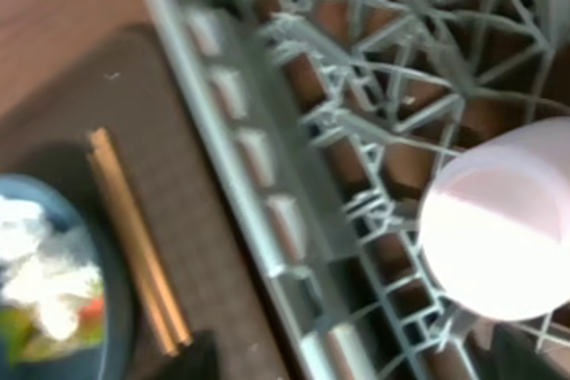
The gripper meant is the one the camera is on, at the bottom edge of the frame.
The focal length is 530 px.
<question>What is the depth gap between the gripper fingertips and the racked pink cup, along the approach direction only? Give it in centimetres.</question>
<answer>6.8</answer>
<question>Is the racked pink cup to the gripper's left or to its right?</question>
<answer>right</answer>
